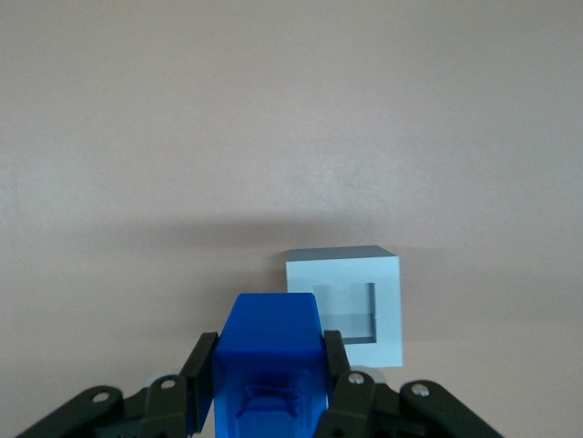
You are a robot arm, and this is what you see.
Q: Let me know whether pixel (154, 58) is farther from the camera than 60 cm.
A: No
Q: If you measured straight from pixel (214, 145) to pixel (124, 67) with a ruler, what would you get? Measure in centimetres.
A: 12.2 cm
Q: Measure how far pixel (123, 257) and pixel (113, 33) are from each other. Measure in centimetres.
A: About 22.9 cm.
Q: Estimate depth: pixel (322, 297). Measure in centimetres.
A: It's about 29.0 cm away.
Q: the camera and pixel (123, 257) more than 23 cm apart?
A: Yes
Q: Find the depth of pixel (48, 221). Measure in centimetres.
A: 36.0 cm.
